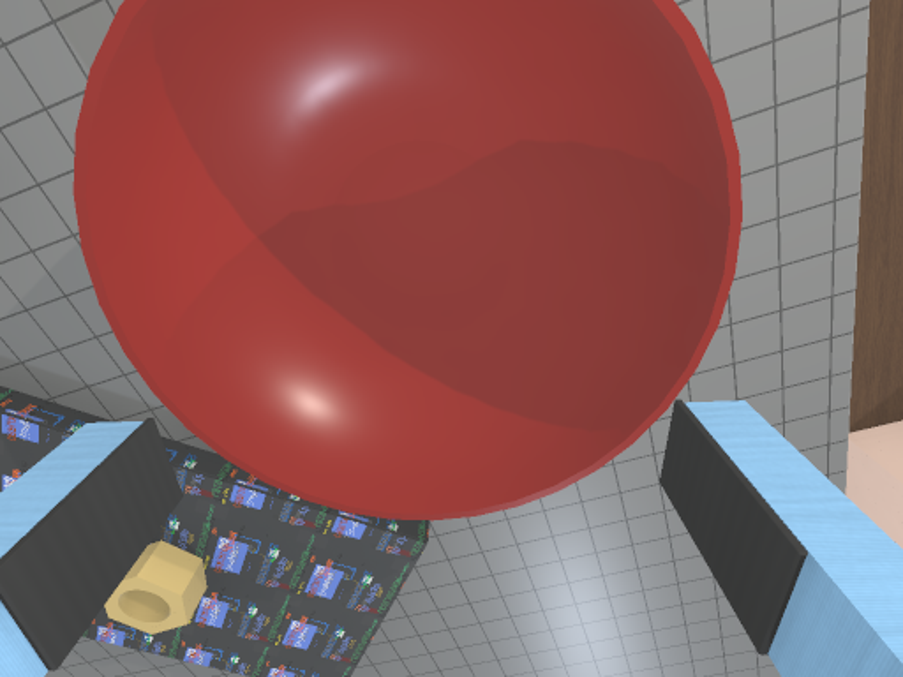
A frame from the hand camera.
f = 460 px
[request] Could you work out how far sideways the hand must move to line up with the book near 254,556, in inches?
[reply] Left 3.7 in.
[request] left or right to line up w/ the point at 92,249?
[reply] Left.
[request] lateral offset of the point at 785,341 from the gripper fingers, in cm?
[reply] Right 14.9 cm.
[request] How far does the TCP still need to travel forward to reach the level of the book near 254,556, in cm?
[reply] Approx. 9.5 cm.
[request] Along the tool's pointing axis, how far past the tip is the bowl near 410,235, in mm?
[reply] Approx. 101 mm.
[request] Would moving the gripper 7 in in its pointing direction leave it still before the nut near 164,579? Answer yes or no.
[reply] No.
